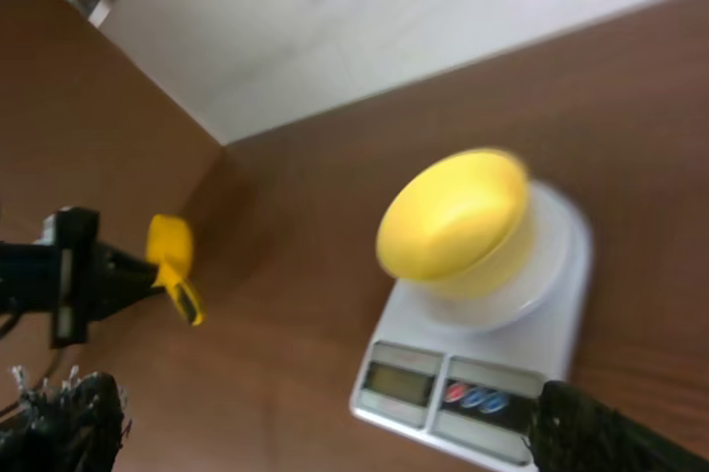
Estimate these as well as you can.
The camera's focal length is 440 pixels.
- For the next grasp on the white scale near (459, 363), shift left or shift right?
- Right.
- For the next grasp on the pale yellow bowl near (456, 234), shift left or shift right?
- Right.
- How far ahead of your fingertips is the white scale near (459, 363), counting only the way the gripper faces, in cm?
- 17.3 cm.
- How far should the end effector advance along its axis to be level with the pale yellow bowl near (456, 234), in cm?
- 25.5 cm.
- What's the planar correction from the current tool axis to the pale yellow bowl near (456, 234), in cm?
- Right by 10.0 cm, then down by 7.3 cm.
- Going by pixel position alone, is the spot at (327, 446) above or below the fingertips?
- Below.
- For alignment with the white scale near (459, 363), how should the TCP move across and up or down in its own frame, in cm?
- Right by 8.9 cm, then down by 13.7 cm.
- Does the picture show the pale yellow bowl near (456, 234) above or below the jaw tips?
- Above.
